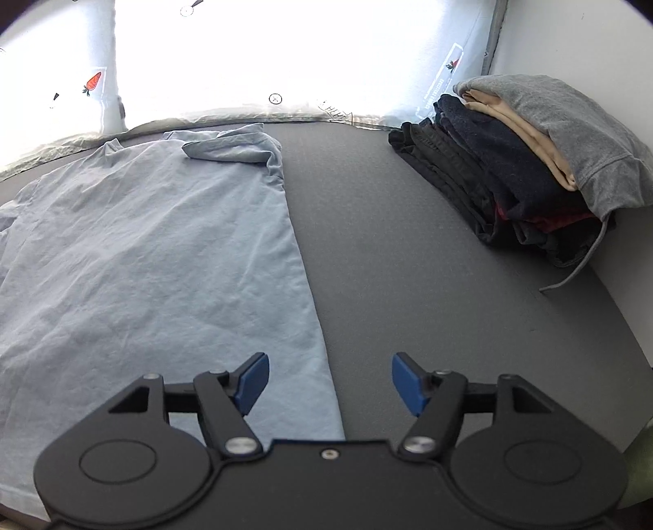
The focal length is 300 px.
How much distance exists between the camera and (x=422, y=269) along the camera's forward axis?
33.6cm

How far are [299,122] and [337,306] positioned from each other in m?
0.513

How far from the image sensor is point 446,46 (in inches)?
19.72

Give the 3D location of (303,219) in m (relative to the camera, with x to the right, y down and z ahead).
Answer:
(-0.037, -0.078, 0.373)

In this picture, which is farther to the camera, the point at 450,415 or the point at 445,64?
the point at 445,64

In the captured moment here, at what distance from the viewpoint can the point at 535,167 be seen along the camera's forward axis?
29.6cm

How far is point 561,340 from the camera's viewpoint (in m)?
0.285

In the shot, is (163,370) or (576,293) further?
(576,293)

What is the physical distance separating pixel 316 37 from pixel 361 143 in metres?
0.269

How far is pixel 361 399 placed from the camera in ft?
0.746

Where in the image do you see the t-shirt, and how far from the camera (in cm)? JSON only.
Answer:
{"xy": [143, 253], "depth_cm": 29.1}

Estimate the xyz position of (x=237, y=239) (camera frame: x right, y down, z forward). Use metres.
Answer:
(-0.108, -0.048, 0.332)

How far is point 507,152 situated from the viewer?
31.7 centimetres

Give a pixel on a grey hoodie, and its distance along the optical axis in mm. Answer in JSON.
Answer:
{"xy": [571, 135], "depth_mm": 235}

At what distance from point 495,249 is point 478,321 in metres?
0.143

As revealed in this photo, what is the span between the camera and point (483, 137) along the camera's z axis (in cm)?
33.5

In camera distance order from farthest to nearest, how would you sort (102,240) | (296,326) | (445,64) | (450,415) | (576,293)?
(445,64) > (576,293) > (102,240) > (296,326) > (450,415)

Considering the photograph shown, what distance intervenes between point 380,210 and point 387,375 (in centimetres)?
24.1

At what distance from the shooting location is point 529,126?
11.50 inches
